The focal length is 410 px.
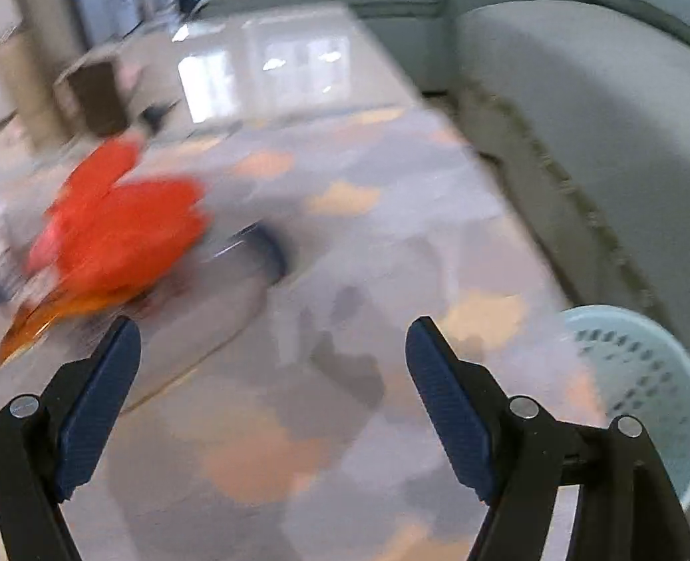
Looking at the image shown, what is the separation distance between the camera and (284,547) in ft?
0.522

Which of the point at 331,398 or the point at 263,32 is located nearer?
the point at 331,398

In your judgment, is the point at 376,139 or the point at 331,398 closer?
the point at 331,398

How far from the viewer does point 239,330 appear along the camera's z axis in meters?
0.239

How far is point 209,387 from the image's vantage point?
8.45 inches

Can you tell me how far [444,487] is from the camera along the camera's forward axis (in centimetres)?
17.7

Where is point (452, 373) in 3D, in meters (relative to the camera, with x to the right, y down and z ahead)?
(0.025, 0.022, 0.092)

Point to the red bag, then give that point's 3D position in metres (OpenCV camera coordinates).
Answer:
(118, 228), at (-0.105, -0.022, 0.169)

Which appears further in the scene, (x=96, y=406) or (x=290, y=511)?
(x=290, y=511)

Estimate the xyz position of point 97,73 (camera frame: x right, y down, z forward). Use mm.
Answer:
(-285, -237, 369)

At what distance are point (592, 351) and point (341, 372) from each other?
0.360m

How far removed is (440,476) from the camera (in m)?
0.181

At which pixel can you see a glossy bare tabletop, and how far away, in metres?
(278, 68), 0.527 metres

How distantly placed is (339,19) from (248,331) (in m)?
0.727

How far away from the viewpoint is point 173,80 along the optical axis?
53.9cm

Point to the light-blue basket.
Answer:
(637, 388)

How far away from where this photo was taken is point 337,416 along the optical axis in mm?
204

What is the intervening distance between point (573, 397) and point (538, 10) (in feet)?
2.667

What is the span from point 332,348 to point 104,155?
18.0 cm

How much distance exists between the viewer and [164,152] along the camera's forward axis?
38.1 centimetres

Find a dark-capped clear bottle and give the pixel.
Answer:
(258, 254)
